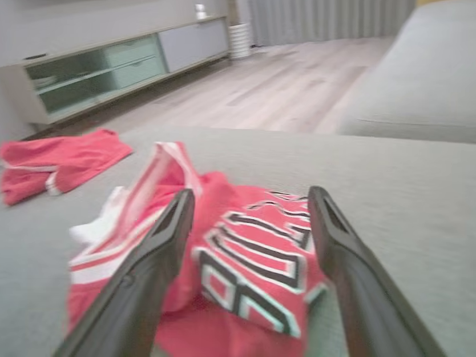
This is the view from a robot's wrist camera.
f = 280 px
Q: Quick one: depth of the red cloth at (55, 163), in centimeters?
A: 38.9
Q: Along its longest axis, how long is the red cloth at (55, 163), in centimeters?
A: 17.6
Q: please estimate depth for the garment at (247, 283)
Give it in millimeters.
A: 138
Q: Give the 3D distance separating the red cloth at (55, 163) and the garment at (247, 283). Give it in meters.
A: 0.375
